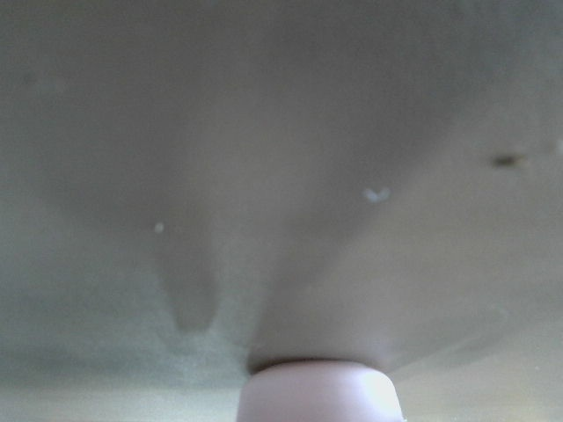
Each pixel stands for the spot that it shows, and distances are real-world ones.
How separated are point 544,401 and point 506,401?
0.071 ft

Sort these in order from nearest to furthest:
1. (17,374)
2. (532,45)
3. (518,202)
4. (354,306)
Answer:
(532,45) → (518,202) → (354,306) → (17,374)

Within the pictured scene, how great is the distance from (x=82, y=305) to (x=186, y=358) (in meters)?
0.05

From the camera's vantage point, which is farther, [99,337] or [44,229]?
[99,337]

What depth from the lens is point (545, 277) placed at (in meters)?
0.08

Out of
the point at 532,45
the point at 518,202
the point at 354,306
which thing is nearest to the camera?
the point at 532,45

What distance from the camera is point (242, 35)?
3.7cm

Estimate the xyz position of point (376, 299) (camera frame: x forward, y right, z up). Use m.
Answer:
(0.092, 0.021, -0.020)

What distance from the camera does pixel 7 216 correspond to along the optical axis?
2.44 inches

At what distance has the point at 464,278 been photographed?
3.26 inches

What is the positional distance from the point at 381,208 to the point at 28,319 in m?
0.09

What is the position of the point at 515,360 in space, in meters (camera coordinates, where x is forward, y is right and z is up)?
(0.143, 0.082, -0.053)

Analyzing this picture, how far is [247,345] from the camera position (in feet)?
0.40

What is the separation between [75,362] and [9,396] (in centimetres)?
9.2

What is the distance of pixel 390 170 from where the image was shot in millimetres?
54

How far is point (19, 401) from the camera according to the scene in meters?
0.21

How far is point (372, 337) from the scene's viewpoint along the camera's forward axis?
117 millimetres

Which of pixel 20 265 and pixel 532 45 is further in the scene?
pixel 20 265

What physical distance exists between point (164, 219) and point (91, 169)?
0.01 m

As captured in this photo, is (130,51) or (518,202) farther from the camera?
(518,202)

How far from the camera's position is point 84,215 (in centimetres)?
6.2

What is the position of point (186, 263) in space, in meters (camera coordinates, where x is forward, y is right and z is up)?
(0.076, -0.018, -0.010)

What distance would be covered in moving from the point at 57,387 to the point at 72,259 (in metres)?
0.14
